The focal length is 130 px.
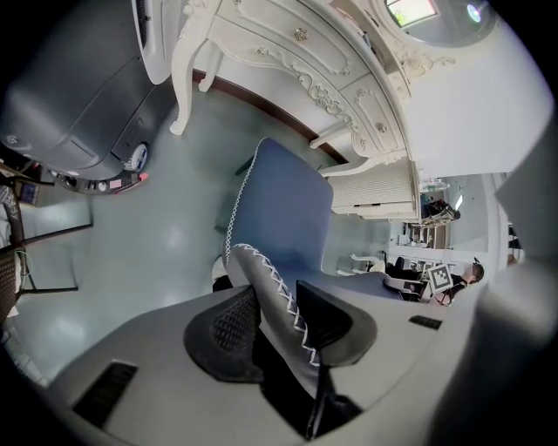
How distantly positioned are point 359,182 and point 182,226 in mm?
1209

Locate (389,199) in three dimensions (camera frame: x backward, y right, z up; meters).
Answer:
(-0.745, 0.772, 0.148)

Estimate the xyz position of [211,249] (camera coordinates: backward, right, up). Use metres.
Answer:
(-0.673, -0.366, -0.157)

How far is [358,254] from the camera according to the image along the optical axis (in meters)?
1.647

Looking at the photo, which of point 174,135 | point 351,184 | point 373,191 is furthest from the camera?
point 351,184

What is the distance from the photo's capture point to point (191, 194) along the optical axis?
60.9cm

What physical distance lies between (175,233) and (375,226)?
8.707 ft

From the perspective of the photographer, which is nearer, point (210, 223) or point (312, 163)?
point (210, 223)

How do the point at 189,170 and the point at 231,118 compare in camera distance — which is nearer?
the point at 189,170

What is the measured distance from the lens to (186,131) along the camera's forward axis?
56.0 centimetres

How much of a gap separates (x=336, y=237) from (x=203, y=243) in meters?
1.214

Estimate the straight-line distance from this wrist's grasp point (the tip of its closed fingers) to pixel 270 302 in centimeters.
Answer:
2.3

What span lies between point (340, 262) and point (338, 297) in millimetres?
1526

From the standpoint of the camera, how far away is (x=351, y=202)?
3.282 ft

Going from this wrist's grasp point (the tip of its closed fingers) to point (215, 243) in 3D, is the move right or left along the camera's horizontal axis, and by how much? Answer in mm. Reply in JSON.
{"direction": "left", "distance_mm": 352}

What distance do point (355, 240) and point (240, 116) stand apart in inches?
70.82

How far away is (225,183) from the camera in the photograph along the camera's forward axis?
0.706 m

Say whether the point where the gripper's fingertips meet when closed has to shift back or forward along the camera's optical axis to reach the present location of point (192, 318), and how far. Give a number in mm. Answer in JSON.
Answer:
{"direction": "back", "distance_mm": 58}

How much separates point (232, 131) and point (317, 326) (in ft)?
3.118

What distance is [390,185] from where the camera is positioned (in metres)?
0.707

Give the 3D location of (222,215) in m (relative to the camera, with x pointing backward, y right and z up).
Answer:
(-0.704, -0.308, 0.031)

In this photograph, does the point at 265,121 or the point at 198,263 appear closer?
the point at 198,263

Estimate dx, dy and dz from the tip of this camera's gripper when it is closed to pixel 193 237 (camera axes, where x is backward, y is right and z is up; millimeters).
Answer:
(-511, -448, -32)

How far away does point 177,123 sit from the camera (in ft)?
1.521

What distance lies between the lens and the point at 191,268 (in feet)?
2.001

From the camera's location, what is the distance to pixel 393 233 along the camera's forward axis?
113.92 inches

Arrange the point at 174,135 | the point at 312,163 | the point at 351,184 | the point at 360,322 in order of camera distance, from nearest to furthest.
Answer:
the point at 360,322, the point at 174,135, the point at 351,184, the point at 312,163
